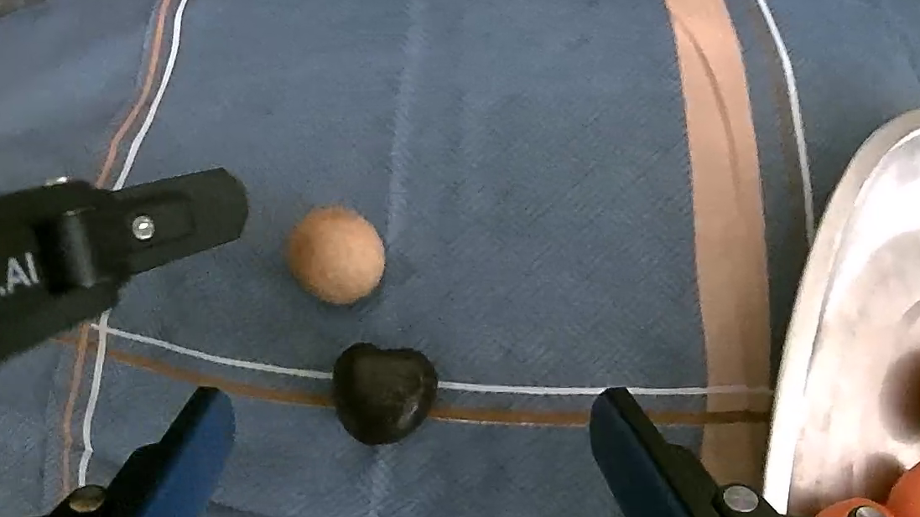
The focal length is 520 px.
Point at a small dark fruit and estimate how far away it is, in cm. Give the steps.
Location: (385, 392)
Endpoints: (333, 389), (433, 403)
Size in the image = sqrt((433 - 333)^2 + (403 - 389)^2) = 101 px
Real size ≈ 2.4 cm
Depth = focal length * real size / size in the image = 520 * 2.4 / 101 = 12.4 cm
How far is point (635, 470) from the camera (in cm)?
8.5
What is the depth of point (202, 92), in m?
0.167
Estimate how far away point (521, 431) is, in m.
0.124
